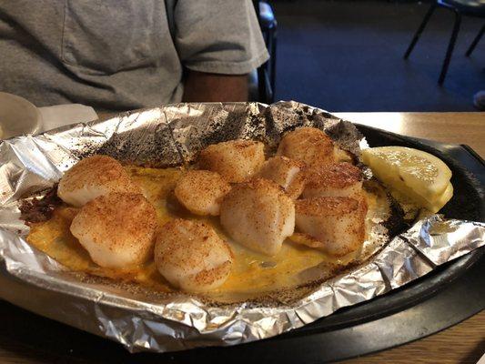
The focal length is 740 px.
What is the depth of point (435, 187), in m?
0.403
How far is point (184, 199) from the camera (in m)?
0.397
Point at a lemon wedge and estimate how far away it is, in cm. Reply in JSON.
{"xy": [412, 174], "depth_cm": 41.5}
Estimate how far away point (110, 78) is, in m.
0.509
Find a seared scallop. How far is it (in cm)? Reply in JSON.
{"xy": [116, 229], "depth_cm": 36.2}
